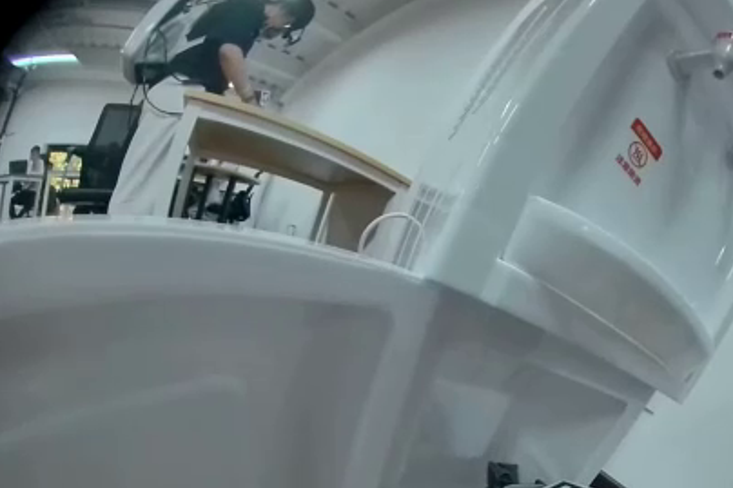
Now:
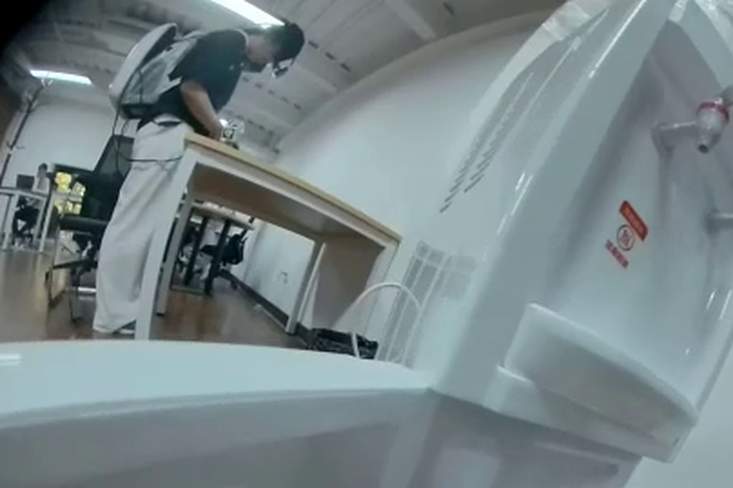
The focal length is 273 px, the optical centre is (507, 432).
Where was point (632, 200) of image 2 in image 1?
[645, 119]
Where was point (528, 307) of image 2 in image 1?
[531, 199]
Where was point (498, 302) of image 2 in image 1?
[498, 190]
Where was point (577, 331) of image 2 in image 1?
[581, 223]
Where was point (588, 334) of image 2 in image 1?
[592, 227]
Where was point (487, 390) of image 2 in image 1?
[485, 282]
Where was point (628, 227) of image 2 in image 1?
[641, 145]
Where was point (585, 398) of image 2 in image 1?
[590, 303]
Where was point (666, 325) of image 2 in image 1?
[682, 253]
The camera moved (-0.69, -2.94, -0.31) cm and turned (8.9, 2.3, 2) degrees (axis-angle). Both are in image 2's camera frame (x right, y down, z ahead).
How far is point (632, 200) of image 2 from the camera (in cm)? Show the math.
Same point in image 1: (645, 119)
Lens distortion: too large to triangulate
Depth by eye ≈ 14.1 cm
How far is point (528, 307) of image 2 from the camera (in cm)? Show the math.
Same point in image 1: (531, 199)
Lens distortion: too large to triangulate
Depth by eye ≈ 11.6 cm
